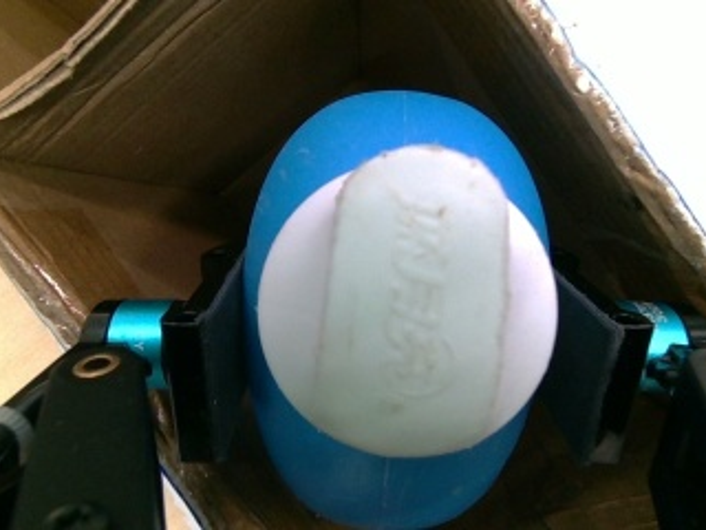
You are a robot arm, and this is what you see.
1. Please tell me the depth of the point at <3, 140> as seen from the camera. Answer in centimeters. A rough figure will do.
9
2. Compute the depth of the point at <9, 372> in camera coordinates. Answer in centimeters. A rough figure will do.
28
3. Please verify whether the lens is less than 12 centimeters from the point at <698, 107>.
No.
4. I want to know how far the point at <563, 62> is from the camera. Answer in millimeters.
75
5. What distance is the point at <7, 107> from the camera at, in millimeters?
82
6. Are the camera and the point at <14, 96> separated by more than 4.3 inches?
No.
